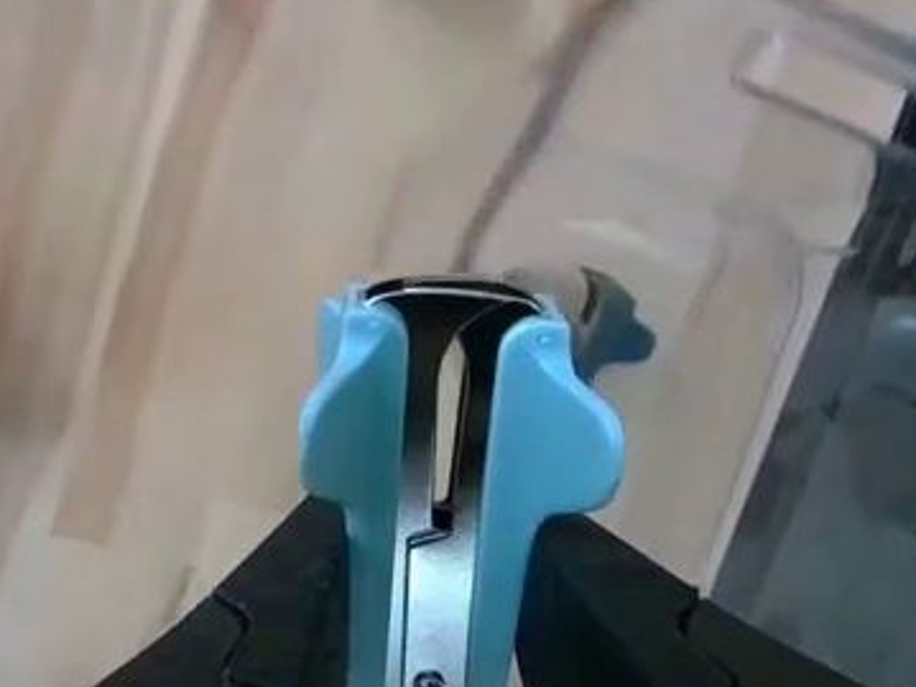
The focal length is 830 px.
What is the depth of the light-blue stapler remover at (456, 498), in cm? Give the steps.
Actual size ~ 3.1 cm
Opposite edges: (311, 491), (599, 506)
Size in pixels = sqrt((599 - 311)**2 + (506 - 491)**2) = 288 px
Depth = focal length * actual size / size in pixels = 830 * 3.1 / 288 = 8.9 cm
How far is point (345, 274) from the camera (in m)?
0.24
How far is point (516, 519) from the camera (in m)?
0.09
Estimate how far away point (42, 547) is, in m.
0.24
